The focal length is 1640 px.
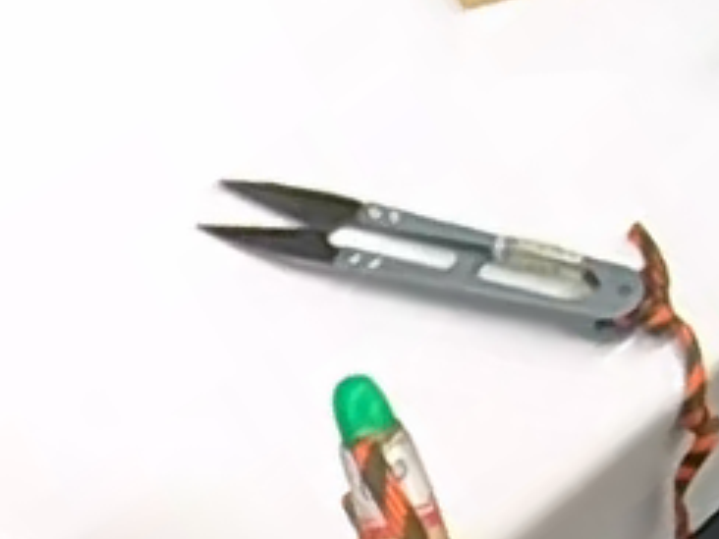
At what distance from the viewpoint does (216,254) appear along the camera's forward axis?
393mm

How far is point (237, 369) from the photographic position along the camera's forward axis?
38.5cm

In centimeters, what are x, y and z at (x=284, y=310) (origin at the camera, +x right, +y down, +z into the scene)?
(-1.7, 1.0, 38.3)

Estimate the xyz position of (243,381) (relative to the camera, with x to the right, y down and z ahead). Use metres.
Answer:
(-0.027, 0.026, 0.384)

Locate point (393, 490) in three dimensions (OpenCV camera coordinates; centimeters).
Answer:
(0.5, 3.4, 25.2)

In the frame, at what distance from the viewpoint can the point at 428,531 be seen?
0.833ft

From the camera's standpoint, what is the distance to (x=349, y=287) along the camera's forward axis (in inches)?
14.93

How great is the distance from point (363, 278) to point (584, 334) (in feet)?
0.171

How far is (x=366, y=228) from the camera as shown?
0.388m

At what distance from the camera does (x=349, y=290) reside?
0.379 metres

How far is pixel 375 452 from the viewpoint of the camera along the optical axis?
25.2 centimetres

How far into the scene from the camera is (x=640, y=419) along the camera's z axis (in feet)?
1.235

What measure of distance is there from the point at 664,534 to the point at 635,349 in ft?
0.182

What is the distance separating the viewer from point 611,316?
1.210 ft
